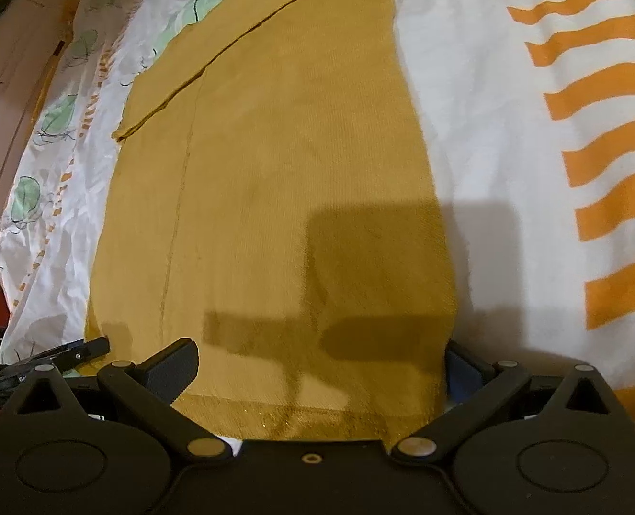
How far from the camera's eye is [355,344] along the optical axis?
0.452 feet

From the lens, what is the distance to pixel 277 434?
14.8 centimetres

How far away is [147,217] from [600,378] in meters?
0.311

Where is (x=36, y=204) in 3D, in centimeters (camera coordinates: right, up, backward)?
(-64.1, 12.1, -62.6)

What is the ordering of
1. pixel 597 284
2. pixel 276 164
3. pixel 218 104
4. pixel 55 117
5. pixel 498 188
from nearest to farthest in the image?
1. pixel 597 284
2. pixel 498 188
3. pixel 276 164
4. pixel 218 104
5. pixel 55 117

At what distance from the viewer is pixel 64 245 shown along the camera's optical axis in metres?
0.471

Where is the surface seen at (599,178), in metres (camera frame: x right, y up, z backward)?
(0.101, 0.028, -0.096)

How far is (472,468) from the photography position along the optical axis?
0.156 ft

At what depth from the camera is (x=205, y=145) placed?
245mm

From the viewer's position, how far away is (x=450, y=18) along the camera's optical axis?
0.484 feet

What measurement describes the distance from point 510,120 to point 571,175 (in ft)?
0.113

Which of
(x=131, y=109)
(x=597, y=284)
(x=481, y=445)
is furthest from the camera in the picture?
(x=131, y=109)

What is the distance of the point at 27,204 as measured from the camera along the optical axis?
624 millimetres

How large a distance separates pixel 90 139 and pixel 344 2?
0.555m

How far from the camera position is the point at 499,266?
114mm

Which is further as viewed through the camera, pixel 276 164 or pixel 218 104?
pixel 218 104

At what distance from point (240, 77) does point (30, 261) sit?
0.634 metres

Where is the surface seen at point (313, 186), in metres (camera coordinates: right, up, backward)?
(-0.002, 0.034, -0.169)

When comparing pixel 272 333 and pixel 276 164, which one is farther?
pixel 276 164

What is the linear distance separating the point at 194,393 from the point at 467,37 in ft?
0.780

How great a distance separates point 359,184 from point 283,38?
149 mm

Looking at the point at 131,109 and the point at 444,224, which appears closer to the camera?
the point at 444,224

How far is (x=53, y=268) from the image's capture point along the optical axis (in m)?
0.476
